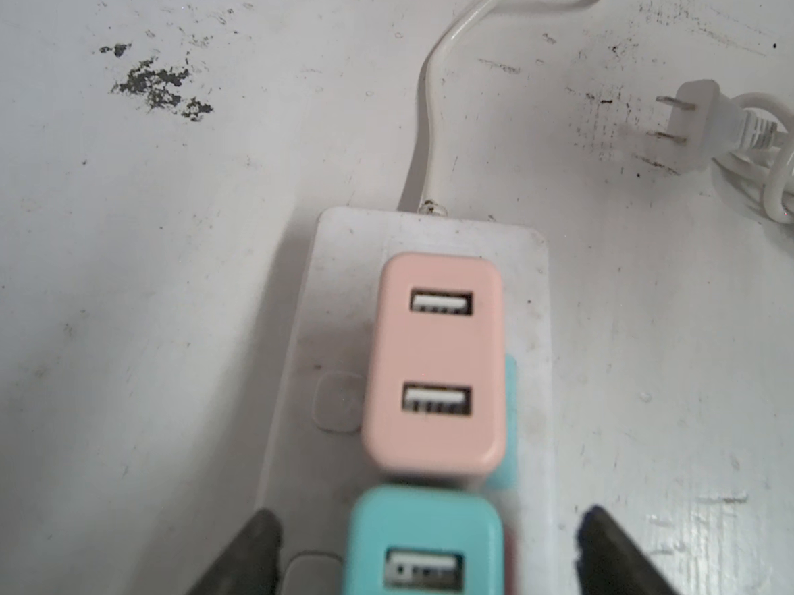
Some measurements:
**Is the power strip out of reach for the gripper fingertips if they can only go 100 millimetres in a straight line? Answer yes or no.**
no

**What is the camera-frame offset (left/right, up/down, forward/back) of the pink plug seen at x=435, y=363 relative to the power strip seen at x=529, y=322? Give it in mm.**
left 30 millimetres, down 1 millimetre, back 54 millimetres

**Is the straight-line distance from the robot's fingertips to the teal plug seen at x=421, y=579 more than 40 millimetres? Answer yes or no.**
no

